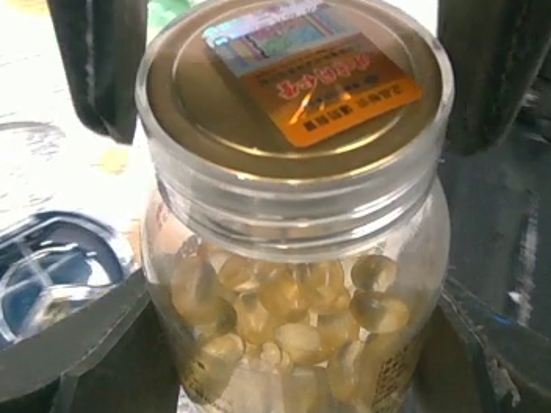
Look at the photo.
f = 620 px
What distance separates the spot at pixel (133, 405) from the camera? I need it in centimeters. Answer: 10.2 cm
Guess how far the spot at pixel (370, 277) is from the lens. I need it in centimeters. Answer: 8.4 cm
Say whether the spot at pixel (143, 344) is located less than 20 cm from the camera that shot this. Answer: Yes
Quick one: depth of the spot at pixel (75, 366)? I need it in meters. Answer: 0.083 m
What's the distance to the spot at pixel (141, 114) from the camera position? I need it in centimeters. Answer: 7.4 cm
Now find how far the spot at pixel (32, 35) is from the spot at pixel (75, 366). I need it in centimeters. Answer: 29.7 cm
